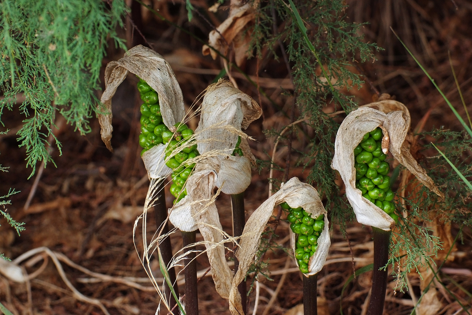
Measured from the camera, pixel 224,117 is 40 centimetres away.
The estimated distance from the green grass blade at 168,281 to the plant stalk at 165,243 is 5 centimetres.
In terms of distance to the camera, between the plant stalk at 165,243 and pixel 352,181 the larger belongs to the plant stalk at 165,243.
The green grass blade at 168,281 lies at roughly 41 centimetres from the camera.
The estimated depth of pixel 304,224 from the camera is 40 centimetres.
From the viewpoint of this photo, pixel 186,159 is 40 centimetres away.
